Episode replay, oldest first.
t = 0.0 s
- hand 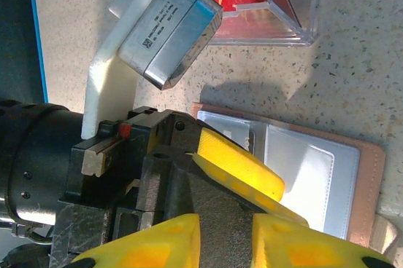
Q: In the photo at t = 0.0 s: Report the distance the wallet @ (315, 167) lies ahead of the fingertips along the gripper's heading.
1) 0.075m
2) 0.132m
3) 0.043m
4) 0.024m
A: 1
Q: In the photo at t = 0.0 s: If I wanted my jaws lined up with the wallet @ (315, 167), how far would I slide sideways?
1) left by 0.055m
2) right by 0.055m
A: 2
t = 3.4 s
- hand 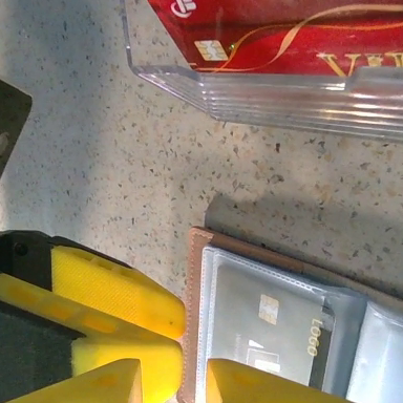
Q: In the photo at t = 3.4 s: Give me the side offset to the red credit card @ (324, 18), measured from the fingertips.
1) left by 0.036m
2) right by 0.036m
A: 2
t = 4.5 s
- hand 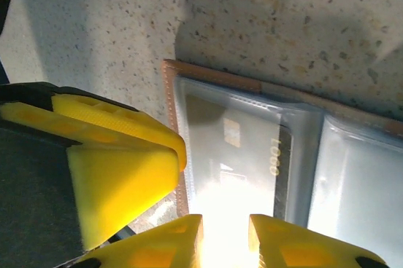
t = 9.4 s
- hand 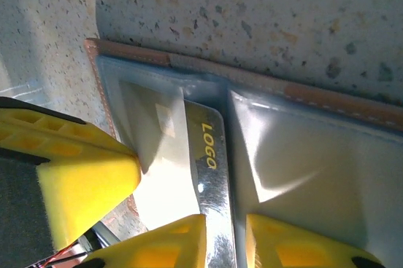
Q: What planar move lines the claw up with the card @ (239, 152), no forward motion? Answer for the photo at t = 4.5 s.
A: Right by 0.005m, up by 0.011m
